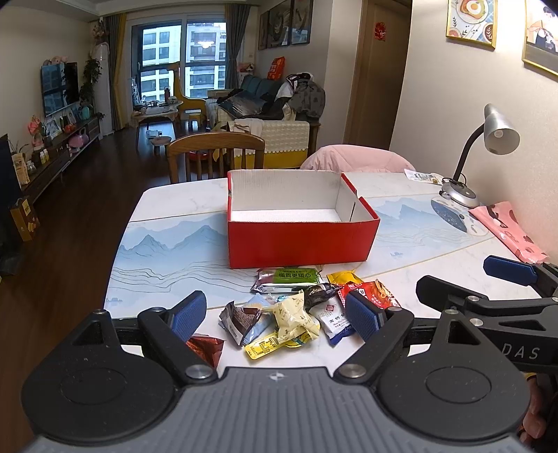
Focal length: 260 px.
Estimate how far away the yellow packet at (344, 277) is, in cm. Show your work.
Physical size ≈ 5.4 cm
Edges: (328, 279), (357, 276)
Size in the image = √((357 − 328)² + (279 − 276)²) = 29 px
Depth = focal length × physical size ÷ size in the image = 260 × 5.4 ÷ 29 = 48.4 cm
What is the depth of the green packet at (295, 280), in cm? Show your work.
Physical size ≈ 11.1 cm
Edges: (256, 280), (321, 280)
Size in the image = 321 − 256 = 65 px
Depth = focal length × physical size ÷ size in the image = 260 × 11.1 ÷ 65 = 44.4 cm
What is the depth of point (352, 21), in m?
1.701
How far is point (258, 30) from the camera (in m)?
3.579
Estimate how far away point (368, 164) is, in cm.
103.8
